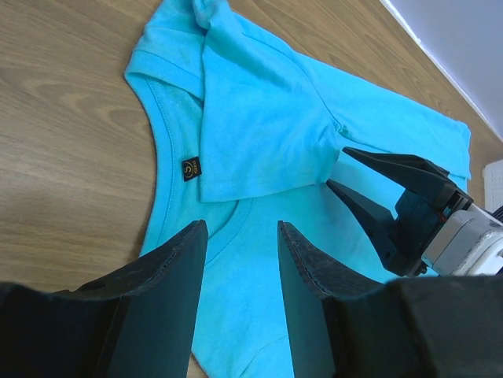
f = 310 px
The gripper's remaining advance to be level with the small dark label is 95 millimeters.
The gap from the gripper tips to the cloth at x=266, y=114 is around 181 millimeters.
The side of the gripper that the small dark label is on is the left.
